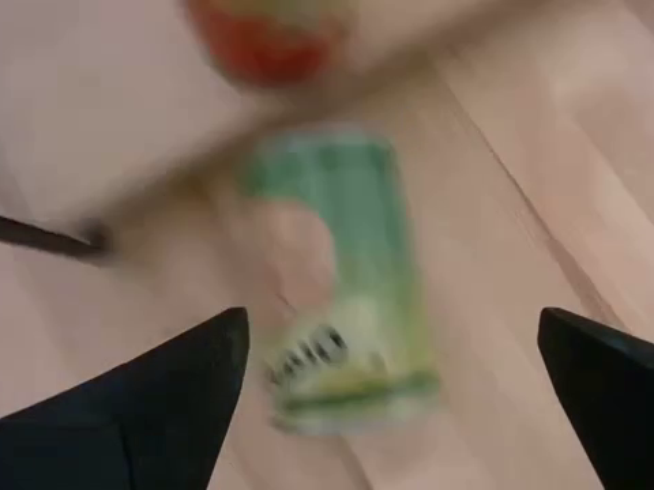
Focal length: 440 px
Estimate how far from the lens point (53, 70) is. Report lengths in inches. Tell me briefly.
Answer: The distance between the lens and point (53, 70) is 7.7 inches.
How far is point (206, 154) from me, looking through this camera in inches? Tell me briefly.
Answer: In camera coordinates, point (206, 154) has a depth of 7.5 inches.
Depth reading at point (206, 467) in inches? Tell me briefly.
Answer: Point (206, 467) appears at a camera distance of 3.3 inches.
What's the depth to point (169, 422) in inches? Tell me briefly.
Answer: Point (169, 422) lies at roughly 2.8 inches from the camera.
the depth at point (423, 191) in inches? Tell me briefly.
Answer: The depth of point (423, 191) is 8.4 inches.
